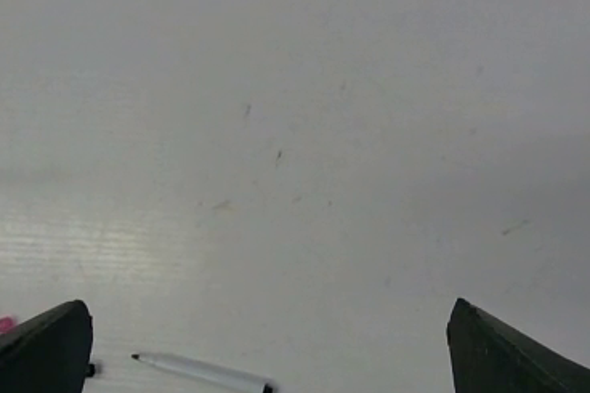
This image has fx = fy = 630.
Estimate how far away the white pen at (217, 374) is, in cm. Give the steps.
True span ≈ 8.7 cm
Opposite edges: (138, 352), (275, 391)
Span in the image = sqrt((275 - 138)^2 + (391 - 352)^2) = 142 px
Distance = focal length * true span / span in the image = 630 * 8.7 / 142 = 38.6 cm
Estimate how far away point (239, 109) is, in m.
0.403
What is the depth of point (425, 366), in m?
0.374
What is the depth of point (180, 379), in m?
0.382
